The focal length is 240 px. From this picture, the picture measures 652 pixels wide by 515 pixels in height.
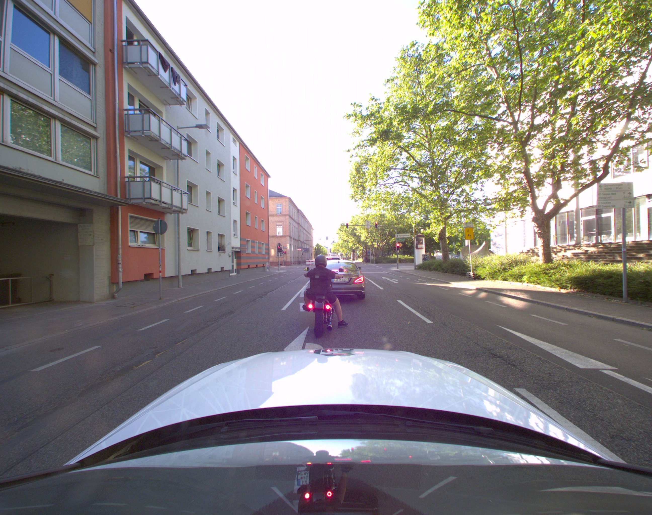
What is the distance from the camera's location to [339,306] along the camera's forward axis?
5428 millimetres

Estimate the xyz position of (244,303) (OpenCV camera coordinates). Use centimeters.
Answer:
(-310, 169, 884)

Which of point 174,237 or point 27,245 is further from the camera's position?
point 174,237

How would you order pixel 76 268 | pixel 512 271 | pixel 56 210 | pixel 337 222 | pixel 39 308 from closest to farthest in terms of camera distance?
pixel 39 308, pixel 56 210, pixel 76 268, pixel 512 271, pixel 337 222

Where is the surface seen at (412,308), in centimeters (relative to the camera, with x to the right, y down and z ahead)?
(239, 152, 711)

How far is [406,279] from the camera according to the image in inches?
647

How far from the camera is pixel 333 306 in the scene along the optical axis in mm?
5686

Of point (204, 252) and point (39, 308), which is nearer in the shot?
point (39, 308)

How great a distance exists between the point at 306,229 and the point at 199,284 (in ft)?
202

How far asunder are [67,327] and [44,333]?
0.47 metres

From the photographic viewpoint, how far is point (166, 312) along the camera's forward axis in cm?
758

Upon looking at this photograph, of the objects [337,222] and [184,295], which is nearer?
[184,295]

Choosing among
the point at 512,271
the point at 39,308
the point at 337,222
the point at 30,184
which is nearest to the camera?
the point at 30,184

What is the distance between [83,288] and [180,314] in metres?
4.84

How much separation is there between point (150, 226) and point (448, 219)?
72.7ft

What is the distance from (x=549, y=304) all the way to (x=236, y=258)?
2138 centimetres

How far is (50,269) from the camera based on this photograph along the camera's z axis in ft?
29.7

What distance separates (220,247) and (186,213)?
20.7ft

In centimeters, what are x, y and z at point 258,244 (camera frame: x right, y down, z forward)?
(-809, -134, 2752)

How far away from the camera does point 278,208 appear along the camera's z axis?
53.7 metres

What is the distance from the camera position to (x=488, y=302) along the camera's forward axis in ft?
26.7

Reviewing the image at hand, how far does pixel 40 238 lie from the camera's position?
9.11m

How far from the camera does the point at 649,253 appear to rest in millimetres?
12351
